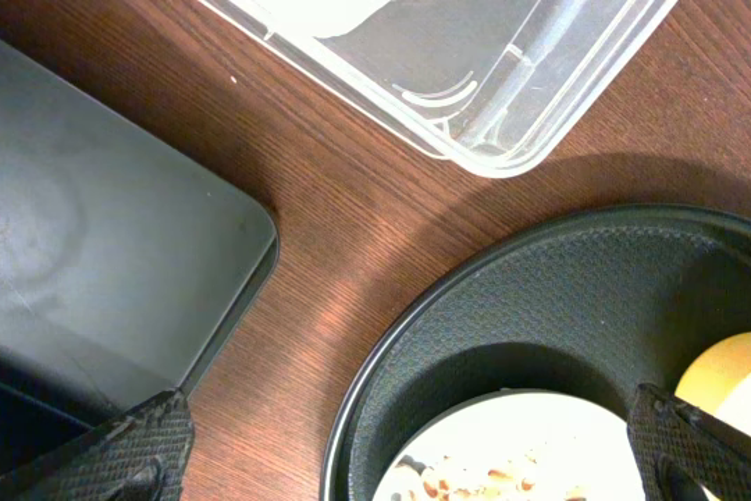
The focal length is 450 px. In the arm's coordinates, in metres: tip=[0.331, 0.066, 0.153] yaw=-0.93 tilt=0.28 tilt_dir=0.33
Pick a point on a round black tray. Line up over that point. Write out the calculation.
Round black tray: at (582, 313)
Spot straight below the gripper: (387, 254)
Error right in the image ≈ 0.117 m
Error up in the image ≈ -0.036 m
Image right, in the arm's axes = (cos(yaw), sin(yaw)) = (cos(-0.93), sin(-0.93)) = (0.598, -0.802)
Image up, in the arm's axes = (-sin(yaw), cos(yaw)) = (0.802, 0.598)
Move = error right × image right + error up × image up = 0.117 × (0.598, -0.802) + (-0.036) × (0.802, 0.598) = (0.041, -0.115) m
Target = tip + move = (0.331, 0.066) + (0.041, -0.115) = (0.372, -0.049) m
Distance to move = √(0.041² + (-0.115)²) = 0.122 m
Lined up before moving (within 0.02 m)? 0.122 ≥ 0.02, so no
